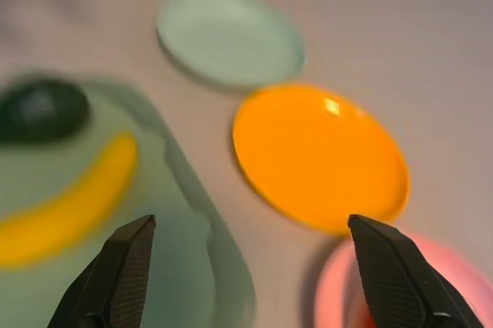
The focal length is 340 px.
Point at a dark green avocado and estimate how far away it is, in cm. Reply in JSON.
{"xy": [42, 111], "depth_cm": 28.1}
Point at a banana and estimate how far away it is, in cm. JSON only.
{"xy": [23, 239], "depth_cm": 25.3}
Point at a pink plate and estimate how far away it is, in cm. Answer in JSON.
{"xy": [338, 280], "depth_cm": 28.7}
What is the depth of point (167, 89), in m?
0.38
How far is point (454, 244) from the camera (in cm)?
34.4
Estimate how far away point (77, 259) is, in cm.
26.0
